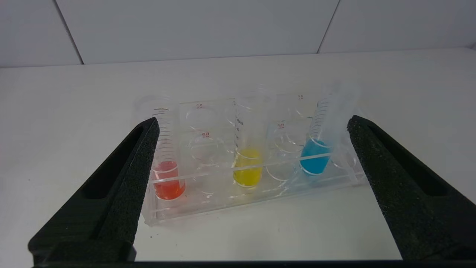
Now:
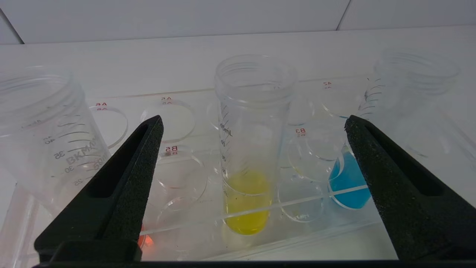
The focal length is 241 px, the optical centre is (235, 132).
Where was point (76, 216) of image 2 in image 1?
on the gripper
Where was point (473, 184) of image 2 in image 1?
hidden
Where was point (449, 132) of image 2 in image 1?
hidden
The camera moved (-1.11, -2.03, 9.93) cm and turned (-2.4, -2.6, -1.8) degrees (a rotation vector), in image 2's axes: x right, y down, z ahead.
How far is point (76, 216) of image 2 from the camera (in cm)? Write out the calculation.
Same point in image 1: it moves with the camera, so can't triangulate
Depth by eye ≈ 6.7 cm
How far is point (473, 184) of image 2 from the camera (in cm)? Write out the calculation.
Same point in image 1: hidden, so can't triangulate
Depth by eye ≈ 21.5 cm
